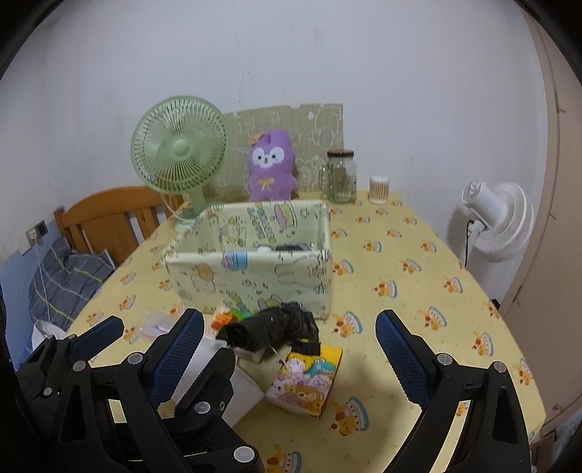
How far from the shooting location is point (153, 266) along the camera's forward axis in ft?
1.305

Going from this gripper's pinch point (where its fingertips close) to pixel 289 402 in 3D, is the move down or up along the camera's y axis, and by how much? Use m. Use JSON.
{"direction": "down", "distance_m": 0.091}

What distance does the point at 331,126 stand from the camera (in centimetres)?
58.2

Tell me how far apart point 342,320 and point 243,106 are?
0.628 m

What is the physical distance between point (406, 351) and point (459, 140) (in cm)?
82.6

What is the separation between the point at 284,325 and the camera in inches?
7.62

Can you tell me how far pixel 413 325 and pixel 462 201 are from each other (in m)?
0.708

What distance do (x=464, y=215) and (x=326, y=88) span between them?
0.686 meters

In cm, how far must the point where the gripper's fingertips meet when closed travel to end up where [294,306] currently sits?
8.3

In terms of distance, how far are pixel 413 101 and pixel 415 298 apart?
613mm

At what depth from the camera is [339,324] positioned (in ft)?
0.830

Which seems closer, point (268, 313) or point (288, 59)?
point (268, 313)

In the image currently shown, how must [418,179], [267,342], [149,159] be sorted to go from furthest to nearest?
[418,179], [149,159], [267,342]

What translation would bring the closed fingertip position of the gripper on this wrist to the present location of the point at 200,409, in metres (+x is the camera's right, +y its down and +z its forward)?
(-0.038, 0.030, -0.059)

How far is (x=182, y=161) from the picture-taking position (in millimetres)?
388

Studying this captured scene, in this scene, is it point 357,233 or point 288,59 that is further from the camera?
point 288,59

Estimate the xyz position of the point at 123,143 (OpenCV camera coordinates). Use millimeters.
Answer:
(-623, -400, 603)

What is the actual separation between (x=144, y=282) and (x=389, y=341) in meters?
0.410

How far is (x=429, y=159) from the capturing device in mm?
595

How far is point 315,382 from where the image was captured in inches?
6.69

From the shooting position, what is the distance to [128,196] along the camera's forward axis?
68.9cm

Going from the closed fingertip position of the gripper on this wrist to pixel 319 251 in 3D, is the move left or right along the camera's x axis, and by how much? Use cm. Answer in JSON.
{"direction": "right", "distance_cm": 2.8}

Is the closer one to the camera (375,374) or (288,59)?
(375,374)

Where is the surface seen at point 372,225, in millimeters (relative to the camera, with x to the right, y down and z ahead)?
(181, -52, 464)

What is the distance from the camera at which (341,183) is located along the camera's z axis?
55.9 cm

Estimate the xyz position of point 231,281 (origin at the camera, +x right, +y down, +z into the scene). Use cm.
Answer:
(-6.3, 3.5, 23.8)

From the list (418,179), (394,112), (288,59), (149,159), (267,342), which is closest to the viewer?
(267,342)
